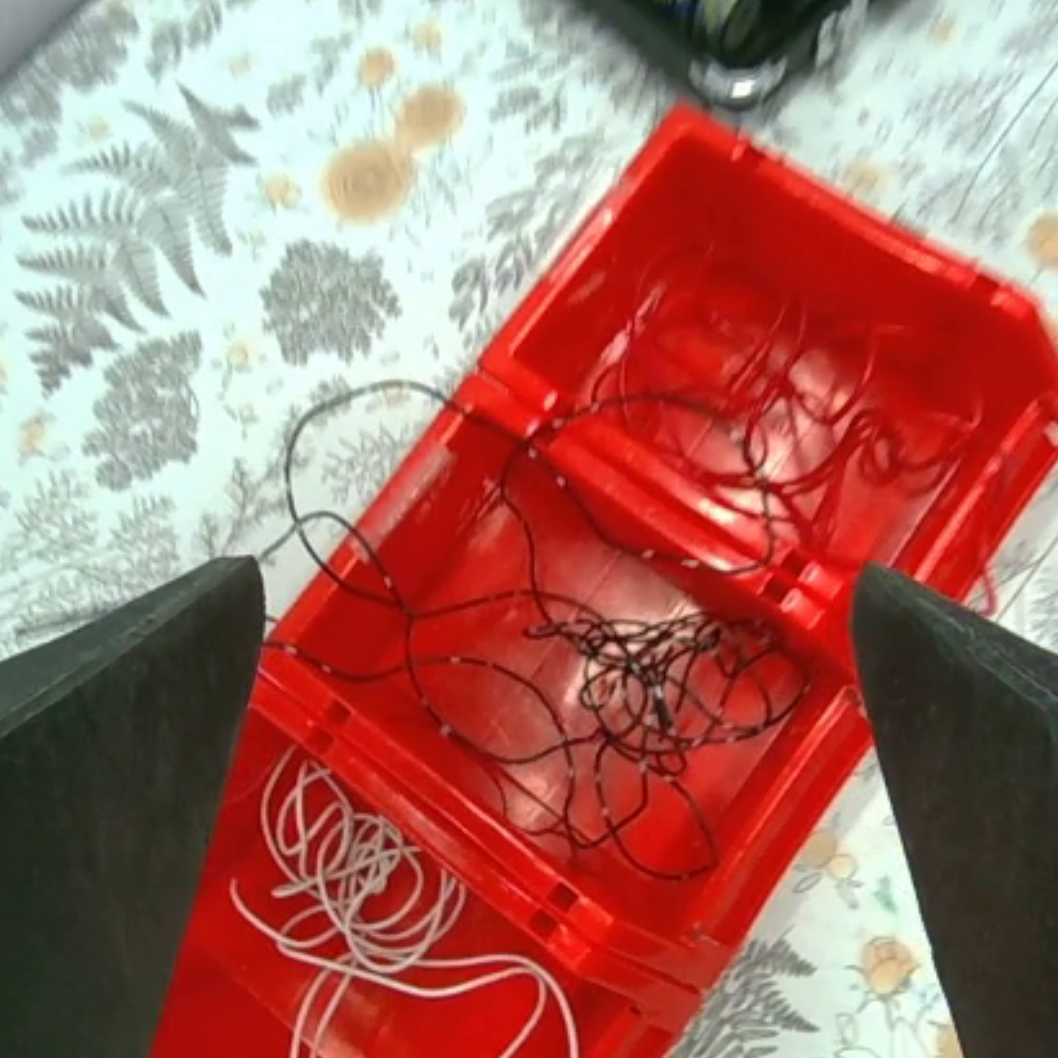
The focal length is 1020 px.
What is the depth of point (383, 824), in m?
0.37
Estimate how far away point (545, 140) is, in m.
0.45
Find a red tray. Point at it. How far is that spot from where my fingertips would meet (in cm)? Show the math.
Where the fingertips would meet: at (556, 588), depth ≈ 14.9 cm
Red tray: at (899, 385), depth ≈ 39.1 cm
Forward = object depth − fingertip depth = 39.1 − 14.9 = 24.2 cm
Right of the fingertips ≈ 13.1 cm
Down from the fingertips ≈ -4.9 cm
Distance = √(forward² + right² + down²) = √(24.2² + 13.1² + (-4.9)²) = 28.0 cm
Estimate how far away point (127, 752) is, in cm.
10.5
